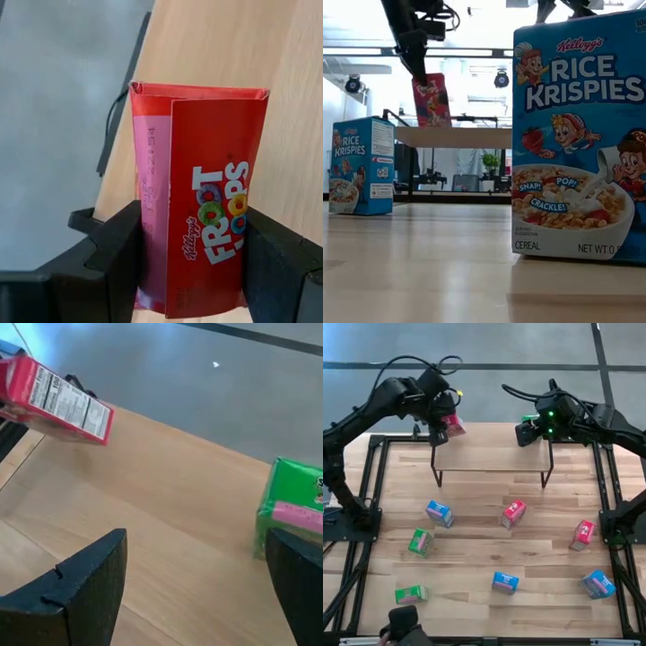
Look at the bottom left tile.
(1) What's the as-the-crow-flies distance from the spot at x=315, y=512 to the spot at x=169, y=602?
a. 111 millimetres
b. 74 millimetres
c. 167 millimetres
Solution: c
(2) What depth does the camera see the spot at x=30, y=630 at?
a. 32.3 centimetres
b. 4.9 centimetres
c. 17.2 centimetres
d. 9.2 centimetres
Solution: b
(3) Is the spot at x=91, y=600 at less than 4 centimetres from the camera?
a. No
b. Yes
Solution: a
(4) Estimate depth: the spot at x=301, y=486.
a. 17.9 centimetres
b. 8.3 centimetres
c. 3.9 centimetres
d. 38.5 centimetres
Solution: a
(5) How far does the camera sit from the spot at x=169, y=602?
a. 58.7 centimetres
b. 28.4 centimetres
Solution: b
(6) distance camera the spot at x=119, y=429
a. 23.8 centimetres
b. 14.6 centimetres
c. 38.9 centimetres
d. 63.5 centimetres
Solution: c
